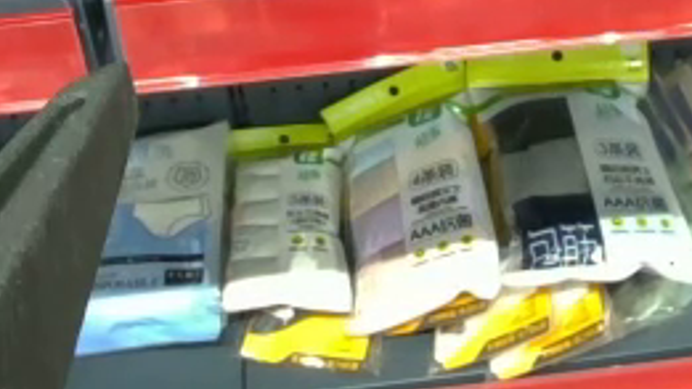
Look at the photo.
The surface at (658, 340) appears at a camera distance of 696 mm.
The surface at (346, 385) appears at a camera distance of 685 mm.
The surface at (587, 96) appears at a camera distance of 711 mm.
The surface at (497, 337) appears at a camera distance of 660 mm.
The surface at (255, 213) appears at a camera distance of 731 mm.
